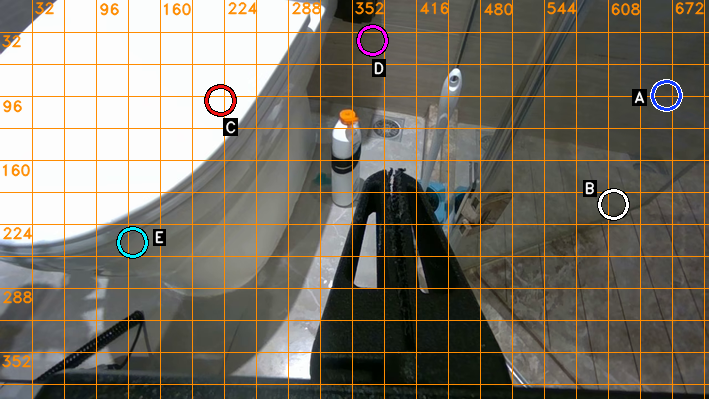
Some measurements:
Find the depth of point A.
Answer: 439 millimeters
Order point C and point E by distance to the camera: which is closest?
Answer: Point E
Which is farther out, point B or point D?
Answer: Point D
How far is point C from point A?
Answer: 553 millimeters
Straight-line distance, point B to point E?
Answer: 854 millimeters
